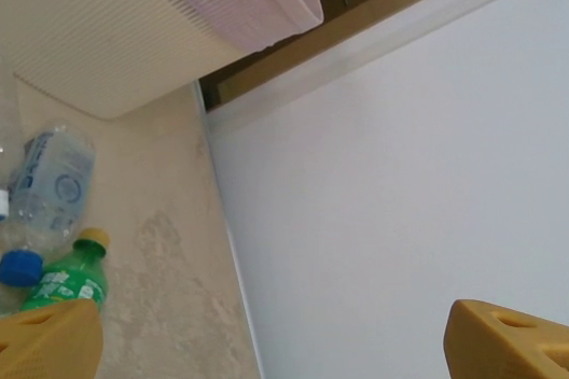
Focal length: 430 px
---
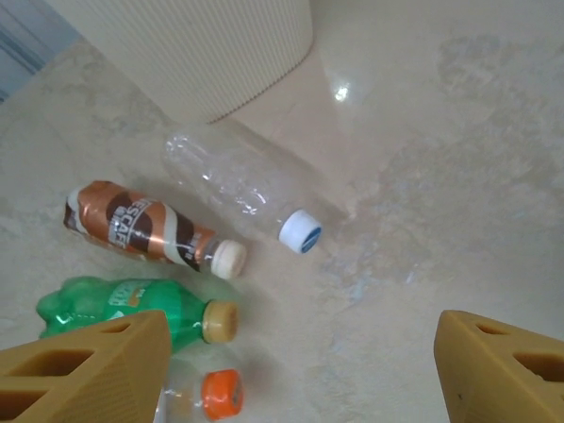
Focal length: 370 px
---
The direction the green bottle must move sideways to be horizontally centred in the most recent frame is right.
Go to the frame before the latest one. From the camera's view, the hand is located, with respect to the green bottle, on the right.
